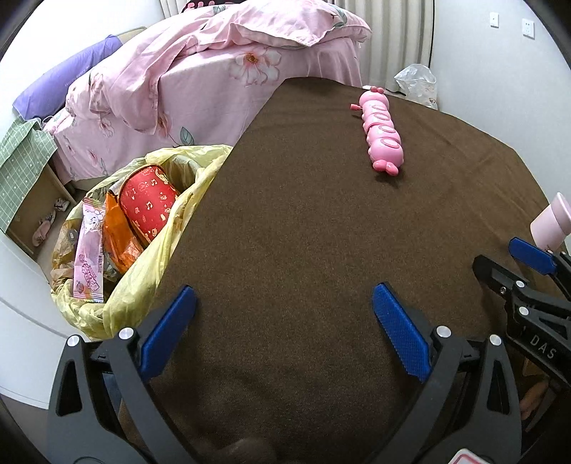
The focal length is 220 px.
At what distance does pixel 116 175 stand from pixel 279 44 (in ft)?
1.032

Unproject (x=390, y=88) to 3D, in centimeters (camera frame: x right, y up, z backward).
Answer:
(101.2, 132.6, -158.4)

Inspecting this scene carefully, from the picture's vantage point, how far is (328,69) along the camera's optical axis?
31.0 cm

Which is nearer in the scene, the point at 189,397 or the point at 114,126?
the point at 189,397

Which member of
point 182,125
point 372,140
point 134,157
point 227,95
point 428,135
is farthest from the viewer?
point 134,157

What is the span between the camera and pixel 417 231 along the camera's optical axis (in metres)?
0.136

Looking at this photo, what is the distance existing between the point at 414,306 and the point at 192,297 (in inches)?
4.97

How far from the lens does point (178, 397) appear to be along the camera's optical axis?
7.9 cm

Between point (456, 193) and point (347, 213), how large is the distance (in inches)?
4.86

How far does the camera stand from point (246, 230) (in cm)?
13.9

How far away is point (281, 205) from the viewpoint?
15.1 cm

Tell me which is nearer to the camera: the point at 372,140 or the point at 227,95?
the point at 372,140

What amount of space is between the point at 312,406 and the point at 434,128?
0.338 meters

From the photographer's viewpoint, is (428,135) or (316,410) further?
(428,135)

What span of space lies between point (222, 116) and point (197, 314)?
0.442 metres

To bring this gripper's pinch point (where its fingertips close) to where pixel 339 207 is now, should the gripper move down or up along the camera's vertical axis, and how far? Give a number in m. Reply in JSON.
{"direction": "up", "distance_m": 0.049}

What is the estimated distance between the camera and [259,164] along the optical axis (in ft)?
0.583

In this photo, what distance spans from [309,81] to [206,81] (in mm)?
218

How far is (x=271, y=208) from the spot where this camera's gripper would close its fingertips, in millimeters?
52

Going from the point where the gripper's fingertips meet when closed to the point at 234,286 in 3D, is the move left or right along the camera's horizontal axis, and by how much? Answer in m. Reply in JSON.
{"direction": "left", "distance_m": 0.027}

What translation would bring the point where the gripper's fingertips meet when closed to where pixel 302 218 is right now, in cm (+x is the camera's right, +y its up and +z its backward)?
(1.3, 4.1, -1.3)

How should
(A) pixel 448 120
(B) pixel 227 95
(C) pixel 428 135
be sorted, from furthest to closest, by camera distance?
(B) pixel 227 95 → (A) pixel 448 120 → (C) pixel 428 135

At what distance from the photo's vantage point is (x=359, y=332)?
10.0 centimetres

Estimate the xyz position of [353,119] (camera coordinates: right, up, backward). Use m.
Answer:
(0.083, 0.128, -0.226)

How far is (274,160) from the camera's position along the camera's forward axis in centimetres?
18.1

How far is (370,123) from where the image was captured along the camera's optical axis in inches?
7.43

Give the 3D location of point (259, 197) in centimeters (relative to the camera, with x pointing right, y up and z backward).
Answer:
(-1.7, 2.2, -15.6)
